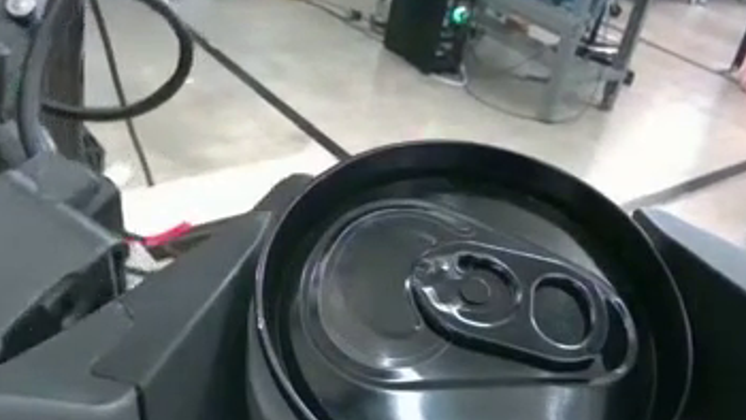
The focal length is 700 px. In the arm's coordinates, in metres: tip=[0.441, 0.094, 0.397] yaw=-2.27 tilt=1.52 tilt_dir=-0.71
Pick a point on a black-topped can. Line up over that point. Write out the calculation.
Black-topped can: at (472, 335)
Going straight down, the gripper lands at: (471, 246)
Offset right in the picture ≈ -0.004 m
Offset up in the picture ≈ -0.027 m
Picture right, in the arm's axes = (cos(yaw), sin(yaw)) = (cos(-2.27), sin(-2.27)) = (-0.644, -0.765)
Picture up, in the arm's axes = (-sin(yaw), cos(yaw)) = (0.765, -0.644)
Move = offset right × picture right + offset up × picture up = -0.004 × (-0.644, -0.765) + (-0.027) × (0.765, -0.644) = (-0.018, 0.020) m
Target = tip + move = (0.441, 0.094) + (-0.018, 0.020) = (0.423, 0.114) m
Length of the move = √((-0.018)² + 0.020²) = 0.027 m
Lined up before the move (within 0.02 m)? 0.027 ≥ 0.02, so no
